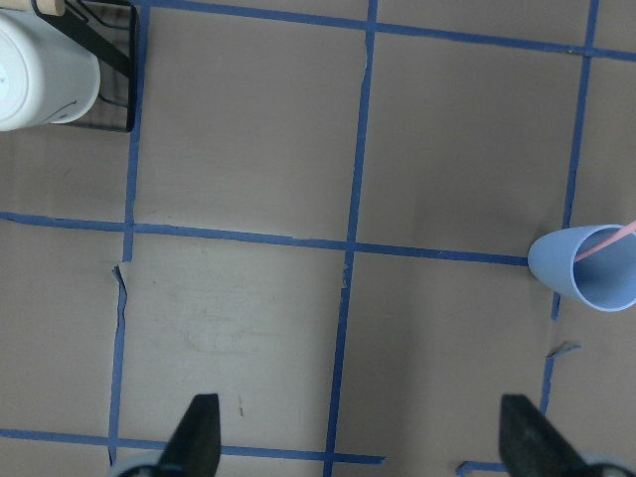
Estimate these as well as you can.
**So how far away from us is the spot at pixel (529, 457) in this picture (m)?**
0.124

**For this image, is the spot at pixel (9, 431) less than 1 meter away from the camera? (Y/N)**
Y.

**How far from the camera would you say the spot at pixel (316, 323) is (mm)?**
513

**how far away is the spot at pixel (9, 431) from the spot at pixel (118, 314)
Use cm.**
17.8

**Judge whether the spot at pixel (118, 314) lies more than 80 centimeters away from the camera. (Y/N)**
N.

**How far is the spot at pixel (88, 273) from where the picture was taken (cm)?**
49.9

